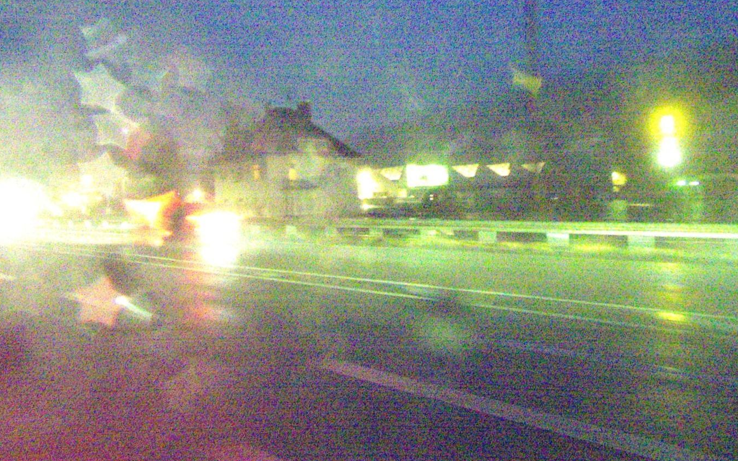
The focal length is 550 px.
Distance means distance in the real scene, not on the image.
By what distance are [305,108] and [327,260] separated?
57.1m

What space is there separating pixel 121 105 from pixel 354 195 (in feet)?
210

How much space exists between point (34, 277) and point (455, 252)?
32.8 ft

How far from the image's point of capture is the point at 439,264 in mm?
11897

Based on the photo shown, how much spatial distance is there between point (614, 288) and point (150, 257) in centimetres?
1151

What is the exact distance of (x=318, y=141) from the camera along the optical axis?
6313cm

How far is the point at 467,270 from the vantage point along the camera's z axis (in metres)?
11.1

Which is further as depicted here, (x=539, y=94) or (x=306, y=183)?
(x=306, y=183)

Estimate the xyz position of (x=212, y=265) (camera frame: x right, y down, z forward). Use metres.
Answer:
(-3.71, 0.80, 12.94)

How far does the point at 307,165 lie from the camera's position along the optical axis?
2427 inches

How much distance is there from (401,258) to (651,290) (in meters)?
5.93

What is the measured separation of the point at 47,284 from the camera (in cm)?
1009

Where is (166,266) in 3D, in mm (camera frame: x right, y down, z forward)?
(-4718, 817, 12673)

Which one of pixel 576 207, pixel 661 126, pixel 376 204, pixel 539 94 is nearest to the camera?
pixel 539 94

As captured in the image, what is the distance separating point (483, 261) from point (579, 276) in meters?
3.01

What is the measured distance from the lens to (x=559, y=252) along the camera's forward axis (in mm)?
14272

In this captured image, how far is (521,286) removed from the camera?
9174 mm

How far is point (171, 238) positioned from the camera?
58.1ft

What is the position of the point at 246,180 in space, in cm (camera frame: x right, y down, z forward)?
(-1383, -551, 6130)

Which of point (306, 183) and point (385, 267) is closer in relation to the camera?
point (385, 267)

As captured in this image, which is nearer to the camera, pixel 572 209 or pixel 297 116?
pixel 572 209

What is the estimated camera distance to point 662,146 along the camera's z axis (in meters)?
48.4

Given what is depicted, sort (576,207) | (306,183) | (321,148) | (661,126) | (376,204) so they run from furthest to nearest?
(376,204)
(321,148)
(306,183)
(661,126)
(576,207)
